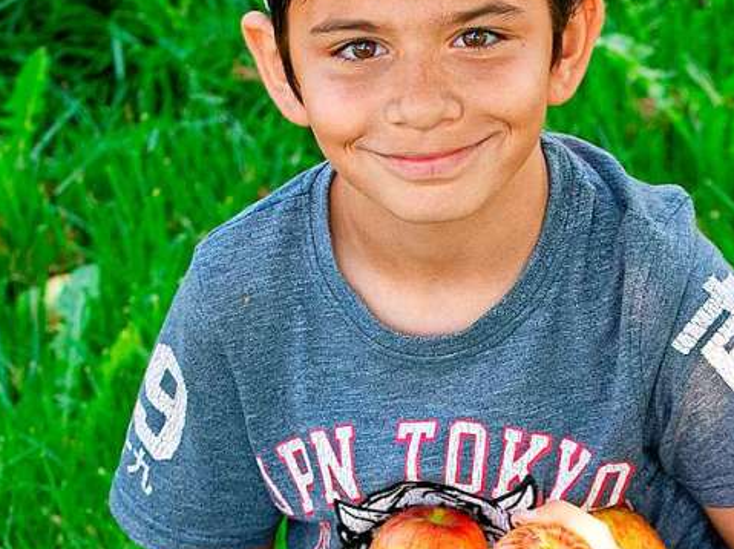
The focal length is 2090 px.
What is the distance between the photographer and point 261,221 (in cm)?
237

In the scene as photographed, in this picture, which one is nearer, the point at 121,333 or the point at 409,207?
the point at 409,207

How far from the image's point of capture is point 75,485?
3.20 meters

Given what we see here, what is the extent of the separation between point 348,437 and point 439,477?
11 cm

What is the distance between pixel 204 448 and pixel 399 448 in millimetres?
249

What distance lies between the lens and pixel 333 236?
2.34 m

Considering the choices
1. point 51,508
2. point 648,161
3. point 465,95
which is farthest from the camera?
point 648,161

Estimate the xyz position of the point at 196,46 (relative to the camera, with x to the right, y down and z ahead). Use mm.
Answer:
(-339, -454, 4194)

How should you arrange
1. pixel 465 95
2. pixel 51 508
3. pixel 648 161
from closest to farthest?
1. pixel 465 95
2. pixel 51 508
3. pixel 648 161

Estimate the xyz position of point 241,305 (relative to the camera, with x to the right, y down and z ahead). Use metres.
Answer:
(-0.14, 0.03, 2.31)

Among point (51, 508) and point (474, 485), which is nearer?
point (474, 485)

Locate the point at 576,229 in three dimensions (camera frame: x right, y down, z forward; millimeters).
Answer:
(227, -49, 2257)

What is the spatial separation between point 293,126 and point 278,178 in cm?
16

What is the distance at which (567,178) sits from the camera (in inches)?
89.9

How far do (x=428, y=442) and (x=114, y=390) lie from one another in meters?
1.26

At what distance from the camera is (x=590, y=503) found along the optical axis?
7.40ft

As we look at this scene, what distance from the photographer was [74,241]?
3.92 meters

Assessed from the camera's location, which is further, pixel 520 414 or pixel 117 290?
pixel 117 290

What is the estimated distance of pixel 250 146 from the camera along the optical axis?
3.97 metres

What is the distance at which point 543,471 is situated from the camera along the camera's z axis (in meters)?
2.23

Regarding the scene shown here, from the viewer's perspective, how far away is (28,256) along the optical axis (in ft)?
12.7

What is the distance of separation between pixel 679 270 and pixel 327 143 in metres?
0.40

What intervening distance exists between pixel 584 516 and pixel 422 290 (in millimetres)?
368
